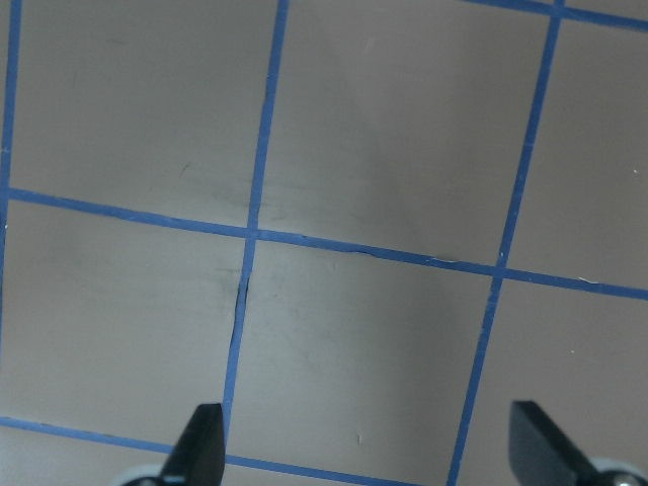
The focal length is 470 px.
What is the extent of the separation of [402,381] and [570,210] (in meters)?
0.23

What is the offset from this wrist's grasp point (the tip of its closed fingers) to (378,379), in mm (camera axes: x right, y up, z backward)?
(38, -79, -310)

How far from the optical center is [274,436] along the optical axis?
0.48 meters

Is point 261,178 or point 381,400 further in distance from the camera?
point 381,400

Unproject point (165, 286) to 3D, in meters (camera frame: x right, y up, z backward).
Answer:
(-0.160, -0.043, -0.460)

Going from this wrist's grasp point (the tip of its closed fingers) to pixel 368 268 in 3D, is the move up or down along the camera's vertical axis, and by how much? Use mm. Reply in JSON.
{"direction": "up", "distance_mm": 33}

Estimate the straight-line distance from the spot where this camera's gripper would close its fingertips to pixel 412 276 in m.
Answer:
0.30

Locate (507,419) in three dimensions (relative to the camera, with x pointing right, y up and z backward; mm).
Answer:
(183, -181, -476)

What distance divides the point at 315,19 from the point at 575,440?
48.4cm

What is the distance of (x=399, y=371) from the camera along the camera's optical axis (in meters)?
0.47

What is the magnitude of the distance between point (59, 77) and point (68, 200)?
0.11 meters

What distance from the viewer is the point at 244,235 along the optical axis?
45.1cm

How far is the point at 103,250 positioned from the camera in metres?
0.46

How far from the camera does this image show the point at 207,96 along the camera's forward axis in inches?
16.98

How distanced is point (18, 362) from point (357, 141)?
1.339ft

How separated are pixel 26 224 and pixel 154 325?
157 mm

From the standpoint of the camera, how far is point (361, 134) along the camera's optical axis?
0.43m

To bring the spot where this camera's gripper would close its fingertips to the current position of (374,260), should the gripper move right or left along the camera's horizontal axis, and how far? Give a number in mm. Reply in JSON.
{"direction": "right", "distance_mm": 32}

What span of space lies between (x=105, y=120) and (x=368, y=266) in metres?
0.28

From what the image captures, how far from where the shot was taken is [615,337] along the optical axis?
0.46 m

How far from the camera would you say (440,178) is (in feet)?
1.44

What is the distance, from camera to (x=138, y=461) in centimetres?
48.9

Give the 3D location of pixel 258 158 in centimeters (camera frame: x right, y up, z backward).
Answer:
(-6.5, 7.9, -43.9)

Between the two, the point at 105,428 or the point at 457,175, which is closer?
the point at 457,175
